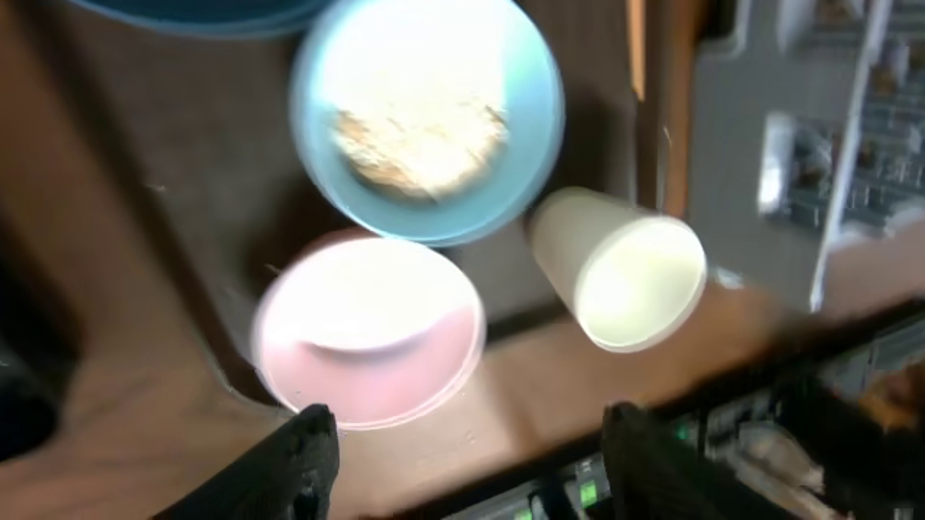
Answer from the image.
Operator: How far forward, along the gripper's axis, is the light-blue bowl at (427, 116) from the tips of the jaws?
[A] 354 millimeters [B] 179 millimeters
Robot: [B] 179 millimeters
Operator: How far forward, along the gripper's axis, is the white bowl at (369, 332) from the tips of the jaws?
[A] 176 millimeters [B] 377 millimeters
Robot: [A] 176 millimeters
Operator: How far forward, along the gripper's axis, is the small white cup from the tips of the jaws?
[A] 331 millimeters [B] 1215 millimeters [C] 634 millimeters [D] 173 millimeters
Robot: [D] 173 millimeters
Operator: Are the gripper and the light-blue bowl at (427, 116) aligned to within 20 millimeters?
[A] No [B] Yes
Robot: [A] No
Operator: Quick one: is the white bowl at (369, 332) leftward of the tool tip?
[A] No [B] Yes
Robot: [B] Yes
Operator: What lateral offset separates the small white cup from the gripper's fingertips?
[A] 91 millimeters right [B] 91 millimeters left
Robot: [A] 91 millimeters right
